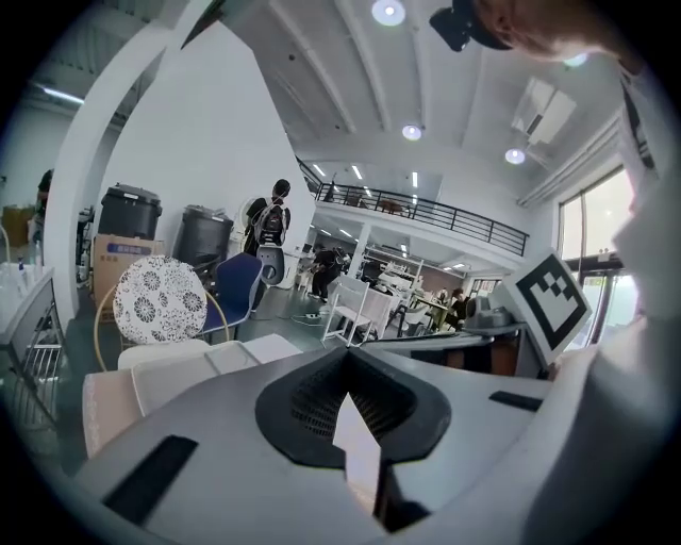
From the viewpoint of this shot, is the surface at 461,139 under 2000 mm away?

no

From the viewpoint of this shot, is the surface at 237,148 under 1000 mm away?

no

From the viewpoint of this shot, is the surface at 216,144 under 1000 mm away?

no

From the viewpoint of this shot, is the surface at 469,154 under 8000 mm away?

yes

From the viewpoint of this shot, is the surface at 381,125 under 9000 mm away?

yes

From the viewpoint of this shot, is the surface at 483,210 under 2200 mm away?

no

